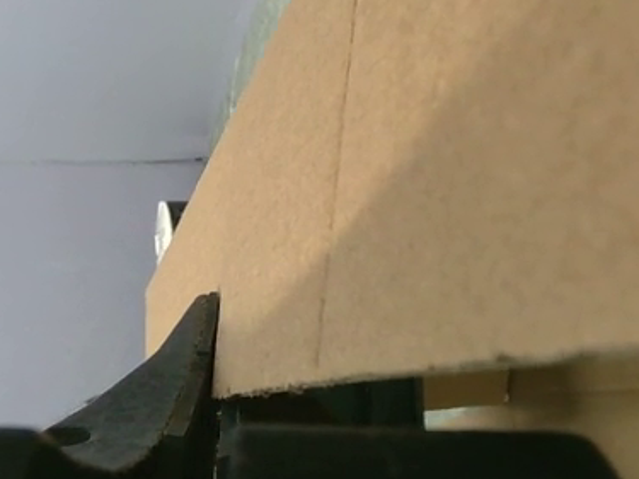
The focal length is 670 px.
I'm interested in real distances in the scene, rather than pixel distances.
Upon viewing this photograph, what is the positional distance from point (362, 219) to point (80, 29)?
728 millimetres

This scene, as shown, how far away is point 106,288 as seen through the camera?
2.776 feet

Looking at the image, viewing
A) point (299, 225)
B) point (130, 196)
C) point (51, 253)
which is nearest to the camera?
point (299, 225)

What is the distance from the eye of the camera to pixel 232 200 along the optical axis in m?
0.16

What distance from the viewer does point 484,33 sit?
0.07 m

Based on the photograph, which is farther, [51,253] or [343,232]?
[51,253]

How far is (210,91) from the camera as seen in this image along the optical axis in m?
0.87

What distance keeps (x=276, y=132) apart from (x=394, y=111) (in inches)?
2.11

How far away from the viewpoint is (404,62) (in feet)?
0.28

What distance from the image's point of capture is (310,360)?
0.295 ft

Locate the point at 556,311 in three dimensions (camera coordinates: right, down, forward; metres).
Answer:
(0.018, 0.005, 0.053)

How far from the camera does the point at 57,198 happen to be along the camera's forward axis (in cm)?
88.2

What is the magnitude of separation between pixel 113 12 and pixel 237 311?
2.223ft

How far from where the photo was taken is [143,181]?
937mm

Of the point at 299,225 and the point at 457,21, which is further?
the point at 299,225

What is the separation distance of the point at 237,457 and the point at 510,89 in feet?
0.15

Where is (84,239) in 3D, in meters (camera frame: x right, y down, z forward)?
(-0.314, 0.000, 0.868)

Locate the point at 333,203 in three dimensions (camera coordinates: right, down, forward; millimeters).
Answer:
(2, -5, 98)

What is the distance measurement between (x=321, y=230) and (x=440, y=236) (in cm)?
3.3

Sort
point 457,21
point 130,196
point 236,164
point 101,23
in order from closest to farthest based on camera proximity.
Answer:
point 457,21 < point 236,164 < point 101,23 < point 130,196

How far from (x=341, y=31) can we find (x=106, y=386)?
0.76m

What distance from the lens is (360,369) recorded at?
0.257ft

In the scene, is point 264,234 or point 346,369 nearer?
point 346,369
